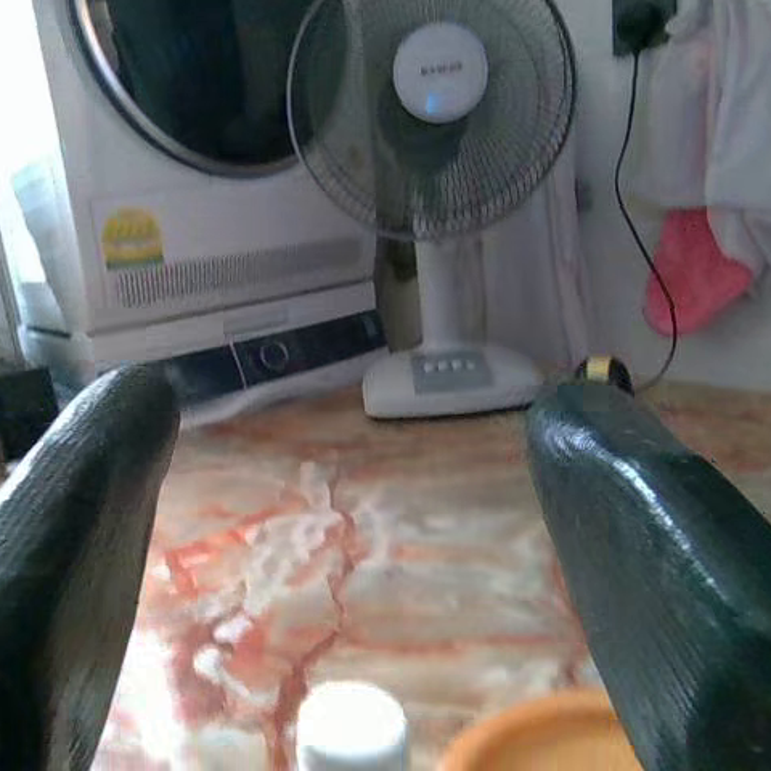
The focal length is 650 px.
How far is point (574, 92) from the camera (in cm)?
74.0
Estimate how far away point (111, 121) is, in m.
0.911
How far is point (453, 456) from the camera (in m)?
0.691
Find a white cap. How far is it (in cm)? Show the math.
Position in the image: (352, 726)
Edge pixels: (297, 726), (407, 726)
Span in the image = 407 - 297 = 110 px
Physical span ≈ 2.8 cm
Distance = focal length × physical span / span in the image = 650 × 2.8 / 110 = 16.5 cm
